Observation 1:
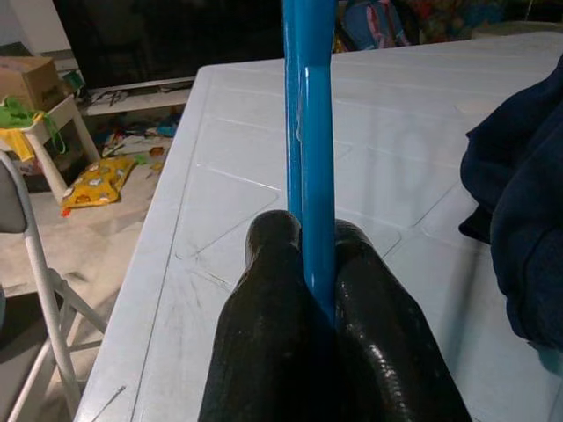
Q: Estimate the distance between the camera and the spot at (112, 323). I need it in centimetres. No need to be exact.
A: 22 centimetres
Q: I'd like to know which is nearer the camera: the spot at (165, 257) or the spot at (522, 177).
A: the spot at (522, 177)
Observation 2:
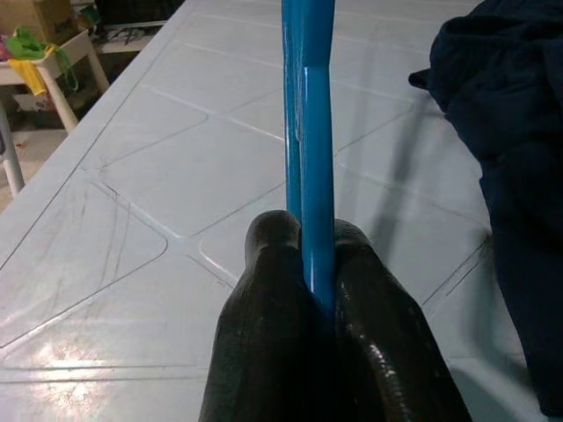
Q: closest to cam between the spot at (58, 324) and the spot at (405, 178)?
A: the spot at (58, 324)
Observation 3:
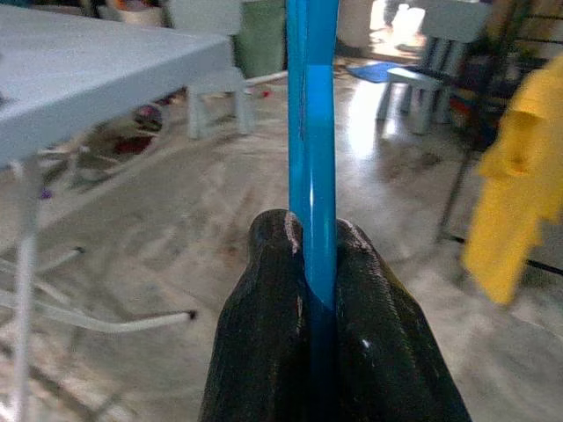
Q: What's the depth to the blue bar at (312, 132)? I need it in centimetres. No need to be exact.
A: 7 centimetres
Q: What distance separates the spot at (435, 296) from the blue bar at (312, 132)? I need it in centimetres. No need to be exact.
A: 109 centimetres
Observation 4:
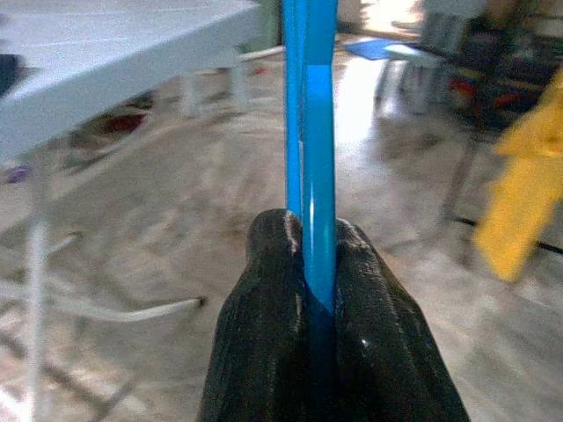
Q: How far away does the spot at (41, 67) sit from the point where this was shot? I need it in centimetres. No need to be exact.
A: 31 centimetres
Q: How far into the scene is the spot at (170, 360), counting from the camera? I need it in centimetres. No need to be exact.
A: 82 centimetres
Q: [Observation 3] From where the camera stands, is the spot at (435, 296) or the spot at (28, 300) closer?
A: the spot at (28, 300)
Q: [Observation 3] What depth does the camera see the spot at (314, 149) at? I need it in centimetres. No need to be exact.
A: 7 centimetres
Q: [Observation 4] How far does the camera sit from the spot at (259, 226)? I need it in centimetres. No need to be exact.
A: 9 centimetres
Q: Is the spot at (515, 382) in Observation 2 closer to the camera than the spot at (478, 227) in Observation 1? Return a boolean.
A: true
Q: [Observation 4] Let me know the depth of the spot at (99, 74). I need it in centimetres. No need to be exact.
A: 32 centimetres
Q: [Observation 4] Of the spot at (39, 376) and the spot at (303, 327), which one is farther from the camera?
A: the spot at (39, 376)
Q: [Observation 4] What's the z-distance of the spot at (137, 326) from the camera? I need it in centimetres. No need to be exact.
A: 87 centimetres
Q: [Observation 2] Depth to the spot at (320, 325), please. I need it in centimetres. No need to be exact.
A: 7 centimetres
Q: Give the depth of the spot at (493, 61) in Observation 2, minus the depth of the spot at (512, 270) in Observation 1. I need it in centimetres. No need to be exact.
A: 6 centimetres
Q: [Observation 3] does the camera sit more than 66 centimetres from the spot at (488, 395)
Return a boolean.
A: true
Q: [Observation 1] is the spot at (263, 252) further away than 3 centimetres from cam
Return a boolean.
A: true
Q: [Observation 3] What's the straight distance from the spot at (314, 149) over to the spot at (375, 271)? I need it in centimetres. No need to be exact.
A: 3 centimetres
